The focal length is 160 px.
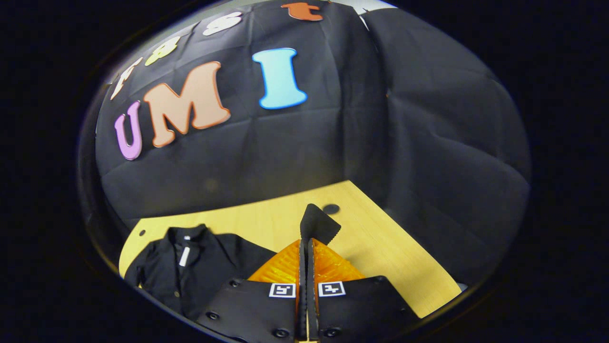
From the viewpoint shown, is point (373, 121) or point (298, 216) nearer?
point (298, 216)

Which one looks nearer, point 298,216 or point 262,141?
point 298,216

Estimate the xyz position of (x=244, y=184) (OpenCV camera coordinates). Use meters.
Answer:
(-0.212, -0.011, 0.581)

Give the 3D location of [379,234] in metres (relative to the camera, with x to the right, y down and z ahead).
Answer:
(0.197, 0.132, 0.334)

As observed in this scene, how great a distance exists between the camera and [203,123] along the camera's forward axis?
0.446 metres

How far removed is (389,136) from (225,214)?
82.7 centimetres

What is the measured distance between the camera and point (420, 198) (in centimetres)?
59.3

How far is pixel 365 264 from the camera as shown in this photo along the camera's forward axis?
26.5 centimetres

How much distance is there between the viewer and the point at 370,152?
0.650 metres

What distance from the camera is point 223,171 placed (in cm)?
54.2

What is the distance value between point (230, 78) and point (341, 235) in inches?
26.28

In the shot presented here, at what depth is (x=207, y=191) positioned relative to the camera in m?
0.561

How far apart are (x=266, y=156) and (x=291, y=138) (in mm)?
117

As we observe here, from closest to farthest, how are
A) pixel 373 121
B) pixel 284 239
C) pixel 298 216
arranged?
pixel 284 239 < pixel 298 216 < pixel 373 121

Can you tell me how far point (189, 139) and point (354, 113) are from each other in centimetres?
65.1

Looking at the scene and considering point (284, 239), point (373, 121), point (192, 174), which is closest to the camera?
point (284, 239)

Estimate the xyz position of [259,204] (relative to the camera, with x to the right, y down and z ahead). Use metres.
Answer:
(-0.145, 0.073, 0.545)

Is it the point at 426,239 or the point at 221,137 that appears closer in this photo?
the point at 221,137

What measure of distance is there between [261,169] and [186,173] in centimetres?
31.7

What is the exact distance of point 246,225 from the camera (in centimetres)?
44.3

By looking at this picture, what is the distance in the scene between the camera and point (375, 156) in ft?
2.202

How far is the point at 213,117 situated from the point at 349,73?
0.552 meters

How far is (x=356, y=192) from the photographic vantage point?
532mm
